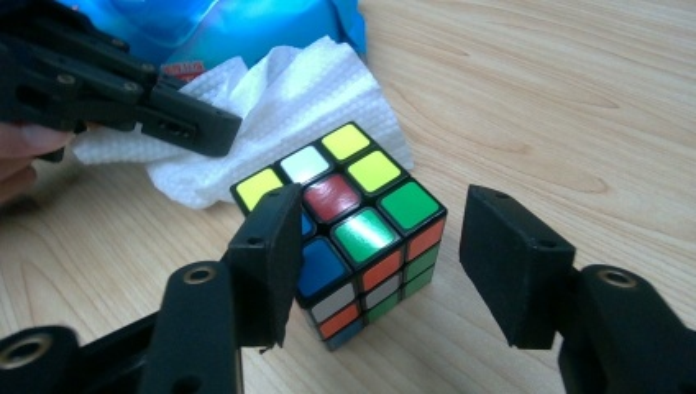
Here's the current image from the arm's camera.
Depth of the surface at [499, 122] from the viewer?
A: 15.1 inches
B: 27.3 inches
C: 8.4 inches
C

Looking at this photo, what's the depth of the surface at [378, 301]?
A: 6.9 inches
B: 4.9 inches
B

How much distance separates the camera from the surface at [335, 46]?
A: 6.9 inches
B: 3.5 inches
A

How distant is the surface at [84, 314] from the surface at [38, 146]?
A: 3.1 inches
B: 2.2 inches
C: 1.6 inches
A

